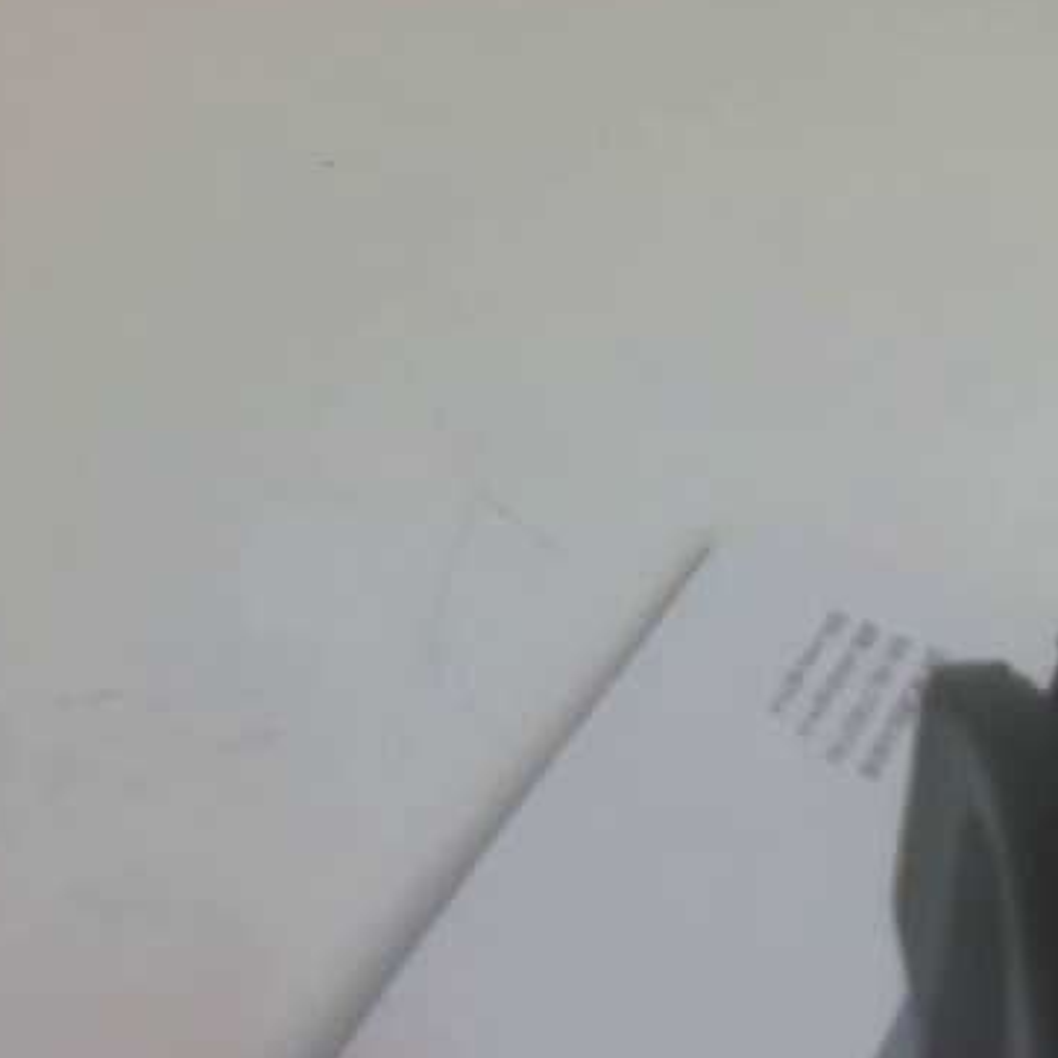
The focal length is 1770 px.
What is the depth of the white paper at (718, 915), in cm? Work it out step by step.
True size: about 6.1 cm
Edges: (535, 786), (887, 1034)
Apparent size = sqrt((887 - 535)^2 + (1034 - 786)^2) = 431 px
Distance = focal length * true size / apparent size = 1770 * 6.1 / 431 = 25.1 cm
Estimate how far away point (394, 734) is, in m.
0.283
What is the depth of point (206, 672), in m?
0.295
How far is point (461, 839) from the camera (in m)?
0.267
